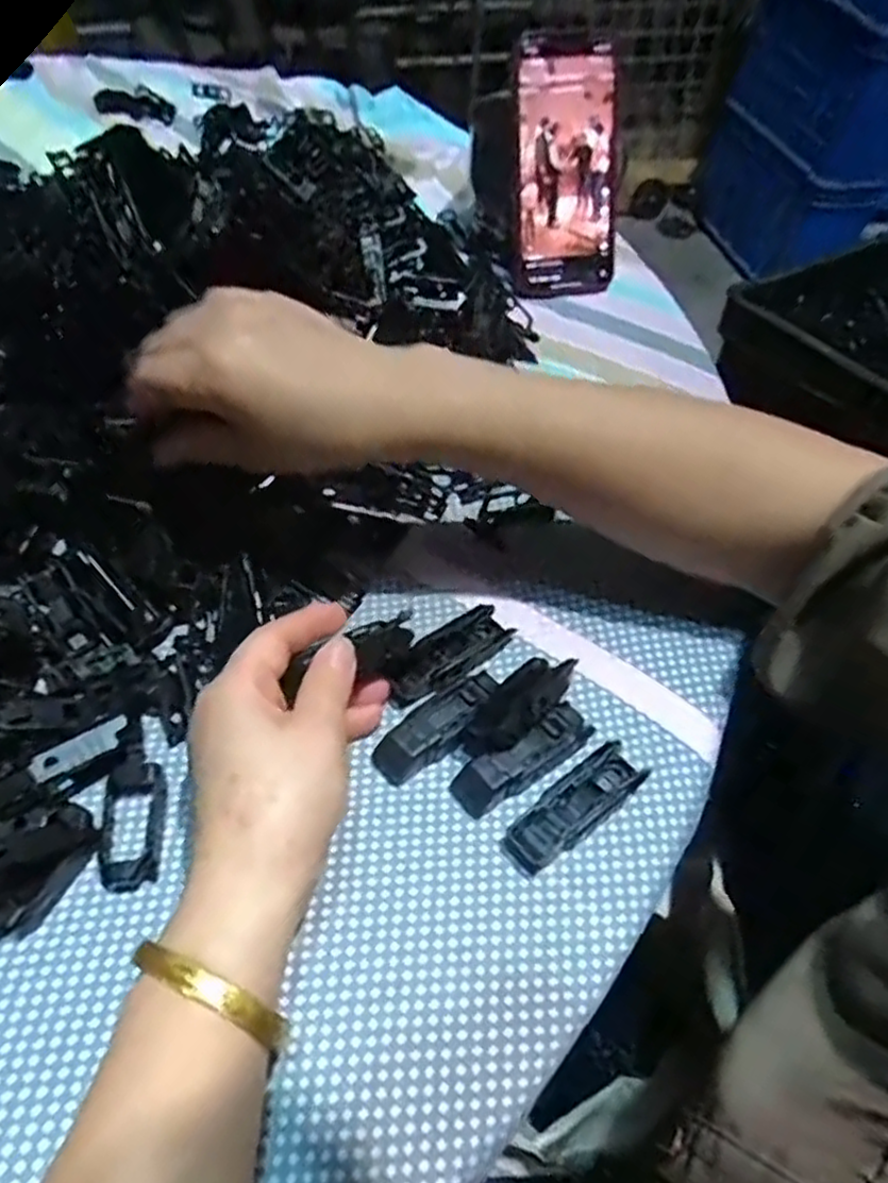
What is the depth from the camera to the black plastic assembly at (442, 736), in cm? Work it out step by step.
Edges: (377, 771), (497, 683)
Actual size across the view ~ 6.5 cm
Apparent size = sqrt((497 - 377)**2 + (771 - 683)**2) = 149 px
Focal length ~ 760 px
Distance = focal length * actual size / apparent size = 760 * 6.5 / 149 = 33.2 cm
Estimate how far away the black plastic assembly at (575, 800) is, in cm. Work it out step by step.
Edges: (512, 861), (627, 760)
Actual size across the view ~ 6.2 cm
Apparent size = sqrt((627 - 512)**2 + (861 - 760)**2) = 153 px
Distance = focal length * actual size / apparent size = 760 * 6.2 / 153 = 30.8 cm
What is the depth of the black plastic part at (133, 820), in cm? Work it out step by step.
Edges: (139, 756), (123, 893)
Actual size across the view ~ 5.5 cm
Apparent size = sqrt((139 - 123)**2 + (893 - 756)**2) = 138 px
Distance = focal length * actual size / apparent size = 760 * 5.5 / 138 = 30.3 cm
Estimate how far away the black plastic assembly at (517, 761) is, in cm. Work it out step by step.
Edges: (456, 801), (584, 720)
Actual size across the view ~ 6.4 cm
Apparent size = sqrt((584 - 456)**2 + (801 - 720)**2) = 151 px
Distance = focal length * actual size / apparent size = 760 * 6.4 / 151 = 32.2 cm
